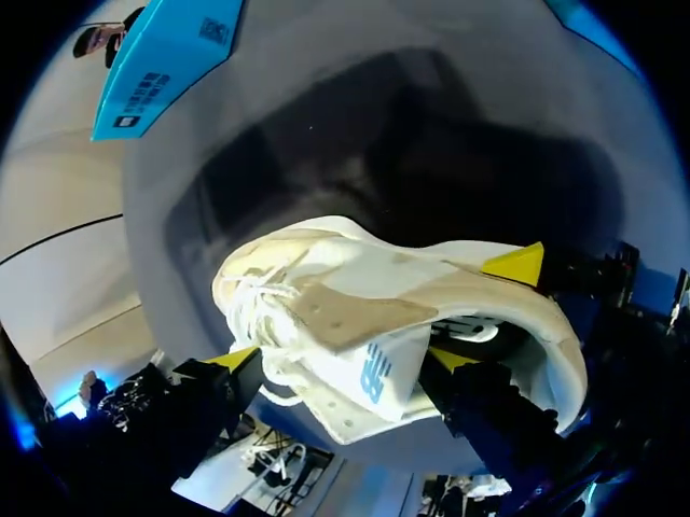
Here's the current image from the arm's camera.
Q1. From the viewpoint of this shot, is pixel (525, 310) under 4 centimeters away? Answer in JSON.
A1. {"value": false}

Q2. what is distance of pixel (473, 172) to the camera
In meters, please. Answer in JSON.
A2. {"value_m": 0.137}

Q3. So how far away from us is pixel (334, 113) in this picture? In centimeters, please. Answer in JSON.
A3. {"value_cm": 16.2}

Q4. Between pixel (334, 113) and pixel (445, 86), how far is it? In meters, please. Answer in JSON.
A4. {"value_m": 0.095}

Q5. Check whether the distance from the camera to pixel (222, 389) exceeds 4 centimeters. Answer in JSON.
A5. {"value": true}

